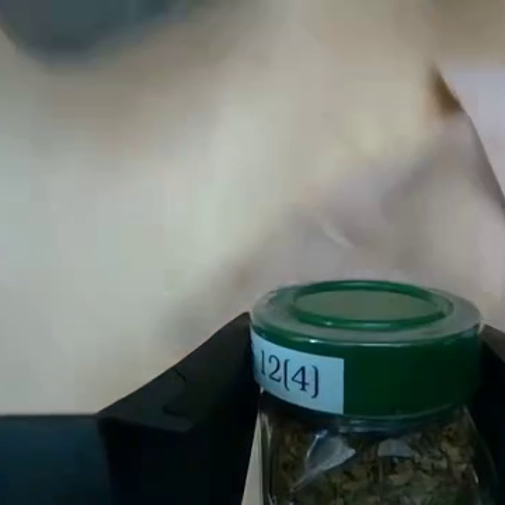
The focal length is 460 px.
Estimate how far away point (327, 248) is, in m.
0.174
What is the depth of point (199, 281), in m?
0.187
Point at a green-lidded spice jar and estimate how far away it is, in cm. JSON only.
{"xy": [365, 344], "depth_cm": 7.3}
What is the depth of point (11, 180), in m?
0.181
